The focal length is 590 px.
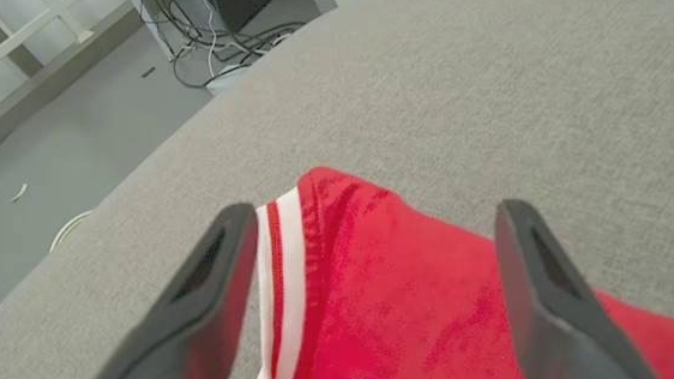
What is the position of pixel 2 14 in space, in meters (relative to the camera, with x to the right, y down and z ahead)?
(-1.390, -0.728, 2.488)

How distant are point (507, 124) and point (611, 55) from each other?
62 mm

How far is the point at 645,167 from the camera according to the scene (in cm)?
21.3

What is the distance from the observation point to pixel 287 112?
0.434 meters

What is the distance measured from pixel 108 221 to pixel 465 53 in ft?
1.008

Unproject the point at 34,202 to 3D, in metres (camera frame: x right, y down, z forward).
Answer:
(-0.934, 0.036, 1.871)

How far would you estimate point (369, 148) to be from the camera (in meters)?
0.329

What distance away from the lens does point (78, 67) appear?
2624 mm

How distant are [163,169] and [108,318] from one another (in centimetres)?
16.7

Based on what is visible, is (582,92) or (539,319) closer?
(539,319)

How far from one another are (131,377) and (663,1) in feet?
1.029

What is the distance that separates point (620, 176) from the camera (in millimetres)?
215

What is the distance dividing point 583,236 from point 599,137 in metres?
0.053

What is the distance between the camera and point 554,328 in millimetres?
80

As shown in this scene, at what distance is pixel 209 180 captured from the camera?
423 mm

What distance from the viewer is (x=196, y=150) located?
1.596 ft

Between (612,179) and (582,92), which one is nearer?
(612,179)

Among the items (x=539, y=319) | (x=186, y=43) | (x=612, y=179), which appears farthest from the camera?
(x=186, y=43)

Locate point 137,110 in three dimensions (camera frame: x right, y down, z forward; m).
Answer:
(-0.651, -0.258, 1.951)

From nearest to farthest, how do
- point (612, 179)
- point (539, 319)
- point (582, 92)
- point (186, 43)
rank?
point (539, 319) < point (612, 179) < point (582, 92) < point (186, 43)

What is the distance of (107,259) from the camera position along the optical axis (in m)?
0.425
